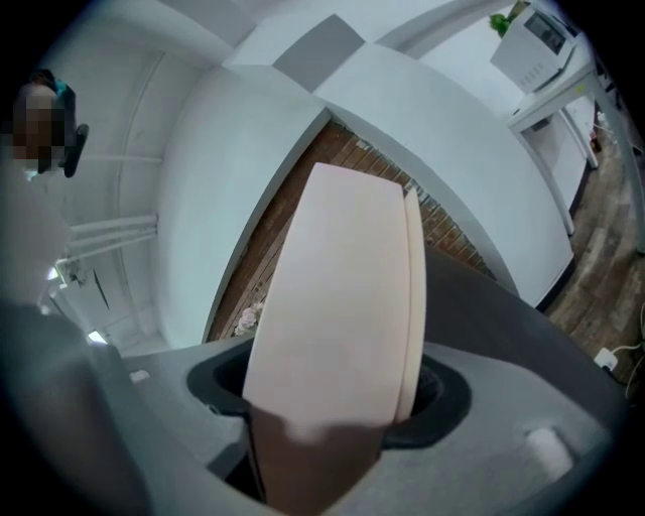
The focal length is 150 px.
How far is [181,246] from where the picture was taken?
1.165m

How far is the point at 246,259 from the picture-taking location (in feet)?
3.497

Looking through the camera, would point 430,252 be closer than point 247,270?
Yes

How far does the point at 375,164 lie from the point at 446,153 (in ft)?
1.103

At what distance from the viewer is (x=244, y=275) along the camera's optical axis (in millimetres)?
1113

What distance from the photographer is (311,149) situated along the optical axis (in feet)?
2.397

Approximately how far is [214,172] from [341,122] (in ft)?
2.836

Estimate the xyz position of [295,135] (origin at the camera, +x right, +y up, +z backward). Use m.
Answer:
(-0.129, 0.592, -0.611)

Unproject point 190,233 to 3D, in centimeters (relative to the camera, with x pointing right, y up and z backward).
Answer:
(-112.7, 21.4, -105.6)

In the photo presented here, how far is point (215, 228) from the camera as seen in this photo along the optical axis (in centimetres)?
92.4

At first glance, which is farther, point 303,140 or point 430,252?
point 303,140

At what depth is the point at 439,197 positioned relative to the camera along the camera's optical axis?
1.769 feet

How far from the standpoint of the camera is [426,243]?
66.0 centimetres

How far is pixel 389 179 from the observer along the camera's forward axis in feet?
2.138

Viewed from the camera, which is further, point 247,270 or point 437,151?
point 247,270

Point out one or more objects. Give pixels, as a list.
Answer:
- board (338,271)

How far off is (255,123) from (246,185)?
1.245 ft

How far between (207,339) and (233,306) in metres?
1.133
